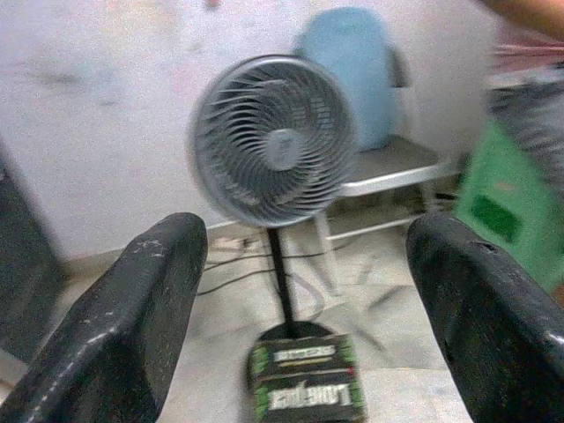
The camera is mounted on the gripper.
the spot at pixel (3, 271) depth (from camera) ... 95 centimetres.
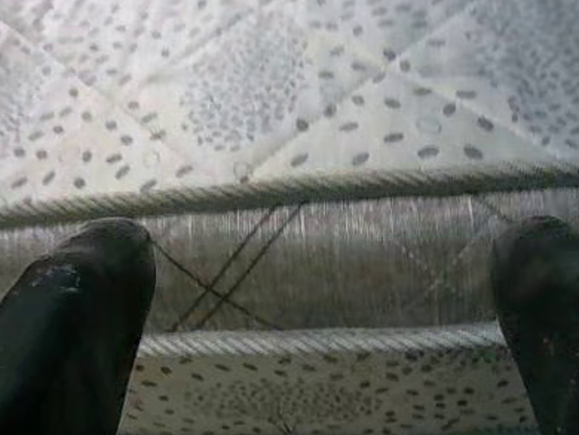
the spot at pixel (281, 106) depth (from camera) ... 29 centimetres.
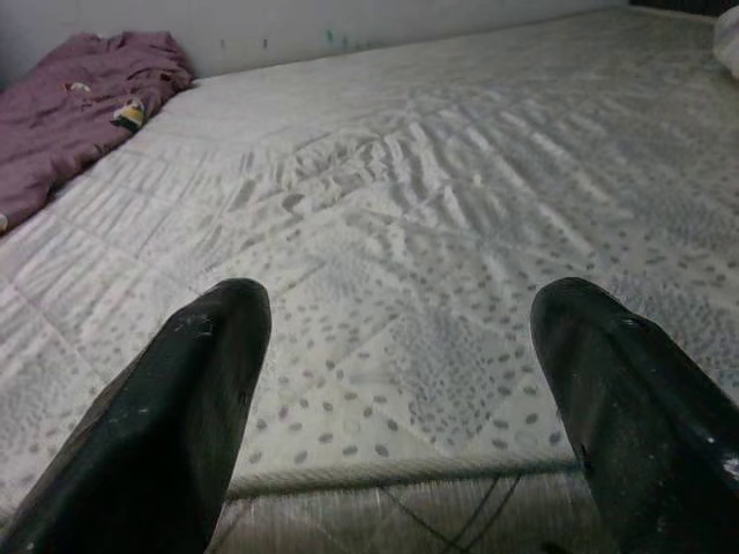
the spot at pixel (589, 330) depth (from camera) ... 8 centimetres.
